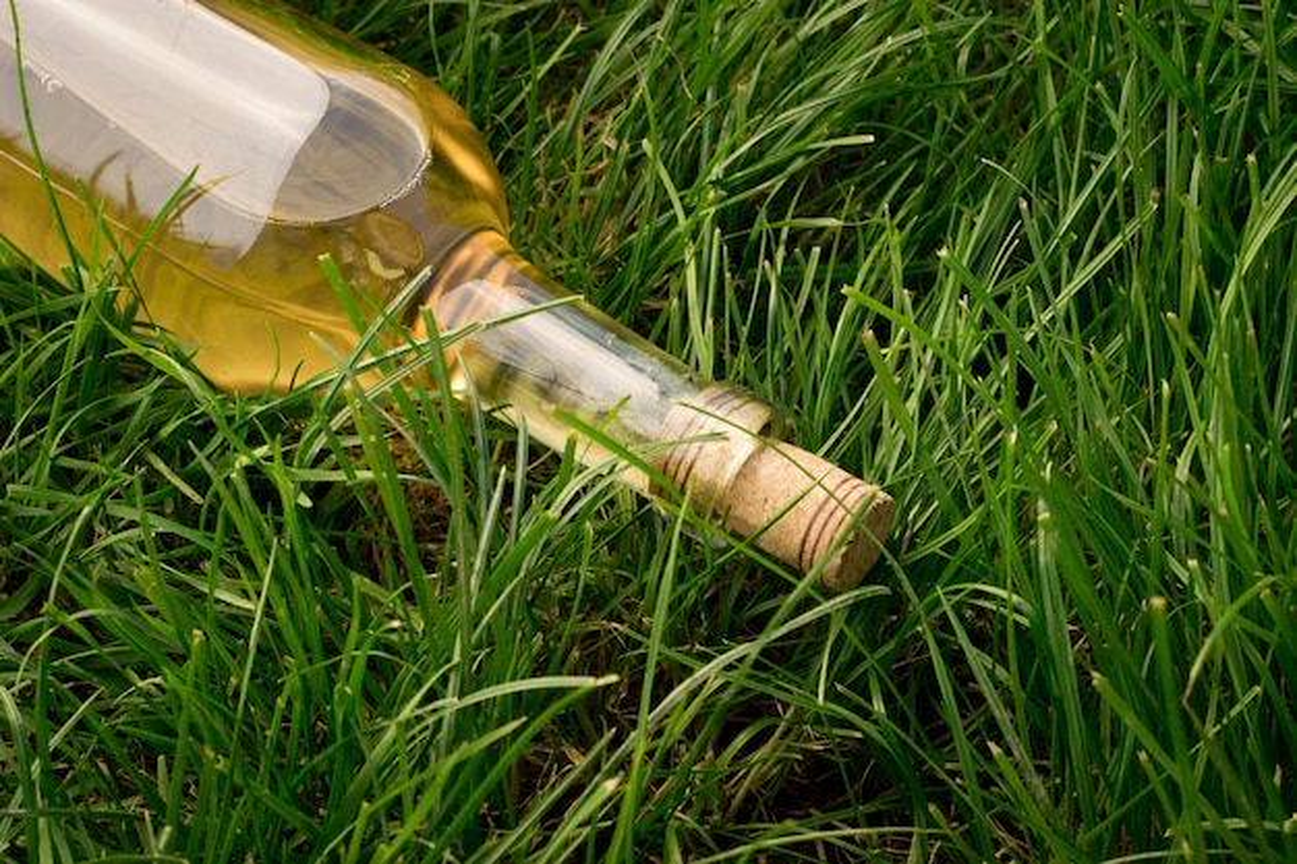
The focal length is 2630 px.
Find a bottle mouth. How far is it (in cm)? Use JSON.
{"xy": [715, 442], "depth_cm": 46.6}
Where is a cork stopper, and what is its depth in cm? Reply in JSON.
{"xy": [773, 487], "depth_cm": 46.5}
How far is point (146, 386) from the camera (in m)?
0.52
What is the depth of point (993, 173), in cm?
55.7
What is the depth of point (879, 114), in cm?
57.7
